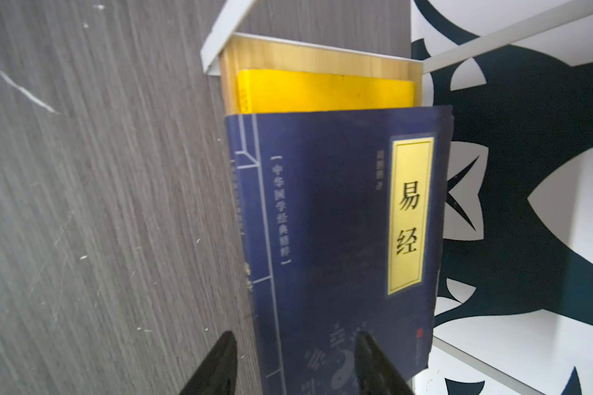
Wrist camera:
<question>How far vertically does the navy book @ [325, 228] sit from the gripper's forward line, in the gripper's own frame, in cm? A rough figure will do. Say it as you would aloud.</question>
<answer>Up two centimetres.</answer>
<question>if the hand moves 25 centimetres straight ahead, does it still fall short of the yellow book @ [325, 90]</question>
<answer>No.</answer>
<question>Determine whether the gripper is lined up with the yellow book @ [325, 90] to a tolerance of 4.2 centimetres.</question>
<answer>No.</answer>
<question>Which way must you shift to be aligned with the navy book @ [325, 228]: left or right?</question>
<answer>Right.</answer>
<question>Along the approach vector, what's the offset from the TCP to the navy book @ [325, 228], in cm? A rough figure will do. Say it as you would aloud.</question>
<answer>Five centimetres.</answer>
